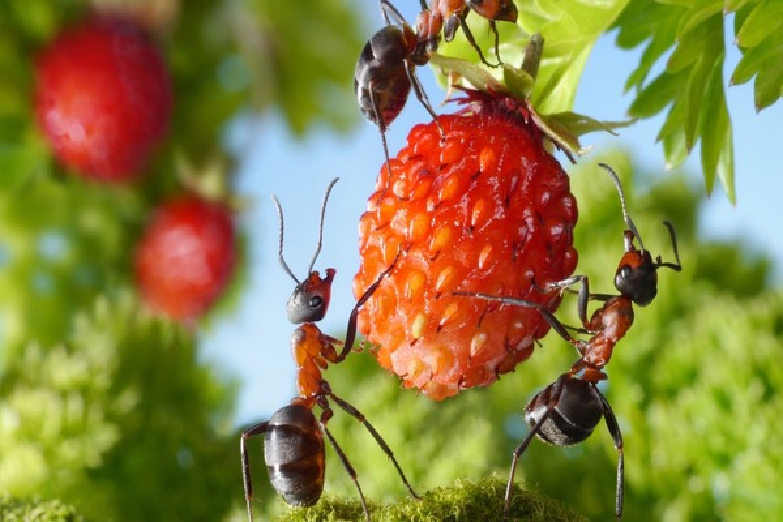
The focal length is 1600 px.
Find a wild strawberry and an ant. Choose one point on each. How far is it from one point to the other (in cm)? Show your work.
Wild strawberry: pixel (463, 245), depth ~ 5.6 cm
Ant: pixel (606, 330), depth ~ 5.5 cm
Gap across the image ~ 0.6 cm
Depth gap = 5.6 - 5.5 = 0.1 cm
Distance = sqrt(gap across the image**2 + depth gap**2) = sqrt(0.6**2 + 0.1**2) = 0.6 cm
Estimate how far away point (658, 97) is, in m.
0.064
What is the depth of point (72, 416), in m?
0.084
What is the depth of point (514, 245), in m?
0.056
